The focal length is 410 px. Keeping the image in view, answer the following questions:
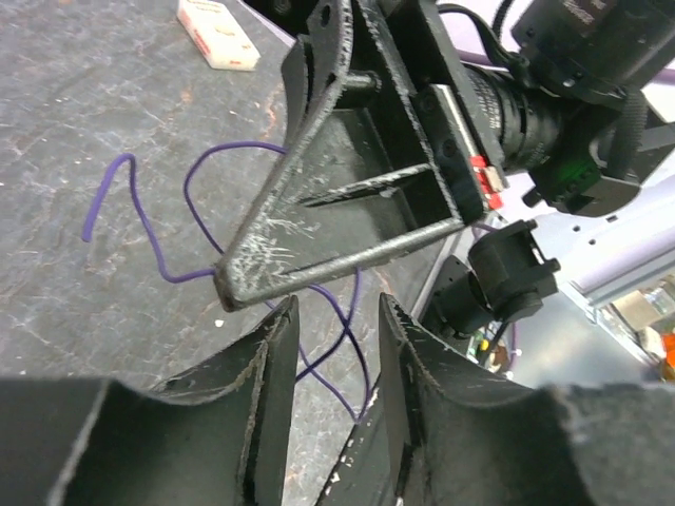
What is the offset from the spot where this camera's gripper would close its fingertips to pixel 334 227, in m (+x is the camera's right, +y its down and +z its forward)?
(-0.001, -0.028, -0.018)

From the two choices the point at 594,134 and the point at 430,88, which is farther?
the point at 594,134

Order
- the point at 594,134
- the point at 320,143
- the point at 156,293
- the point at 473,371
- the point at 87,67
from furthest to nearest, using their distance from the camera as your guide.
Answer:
1. the point at 87,67
2. the point at 156,293
3. the point at 594,134
4. the point at 320,143
5. the point at 473,371

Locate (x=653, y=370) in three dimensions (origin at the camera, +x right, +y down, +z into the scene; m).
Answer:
(0.549, 0.207, 0.726)

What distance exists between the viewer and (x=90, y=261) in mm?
325

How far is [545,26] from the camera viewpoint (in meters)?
0.178

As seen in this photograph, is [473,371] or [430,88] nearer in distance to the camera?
[473,371]

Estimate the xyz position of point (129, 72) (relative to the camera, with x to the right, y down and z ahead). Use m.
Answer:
(-0.242, -0.205, 0.460)

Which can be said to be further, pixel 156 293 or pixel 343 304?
pixel 343 304

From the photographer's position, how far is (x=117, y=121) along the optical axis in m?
0.413

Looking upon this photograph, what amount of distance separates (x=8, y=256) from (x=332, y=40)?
0.293 meters

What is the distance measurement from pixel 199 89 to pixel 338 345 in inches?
13.92

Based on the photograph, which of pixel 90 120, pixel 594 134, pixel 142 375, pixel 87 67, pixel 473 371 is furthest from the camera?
pixel 87 67

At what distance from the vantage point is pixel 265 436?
88 mm

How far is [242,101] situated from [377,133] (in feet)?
1.431

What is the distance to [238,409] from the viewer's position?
2.62 inches

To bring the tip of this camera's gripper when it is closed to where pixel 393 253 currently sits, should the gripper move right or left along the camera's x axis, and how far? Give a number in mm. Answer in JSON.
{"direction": "right", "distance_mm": 19}

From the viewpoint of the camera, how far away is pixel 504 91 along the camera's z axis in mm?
187

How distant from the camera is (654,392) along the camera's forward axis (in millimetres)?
33

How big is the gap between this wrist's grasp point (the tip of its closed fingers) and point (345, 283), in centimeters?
30.9

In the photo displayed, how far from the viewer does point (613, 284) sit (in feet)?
2.347

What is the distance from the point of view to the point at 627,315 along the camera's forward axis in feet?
2.465

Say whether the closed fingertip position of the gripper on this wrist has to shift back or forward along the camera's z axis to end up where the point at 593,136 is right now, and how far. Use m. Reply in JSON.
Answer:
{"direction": "forward", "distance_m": 0.069}

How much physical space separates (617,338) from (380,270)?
0.505m

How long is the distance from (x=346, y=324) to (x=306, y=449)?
0.417ft

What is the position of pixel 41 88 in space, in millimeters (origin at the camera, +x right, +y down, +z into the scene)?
(-287, -158, 389)

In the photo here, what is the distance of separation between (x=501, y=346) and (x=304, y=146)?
48.7cm
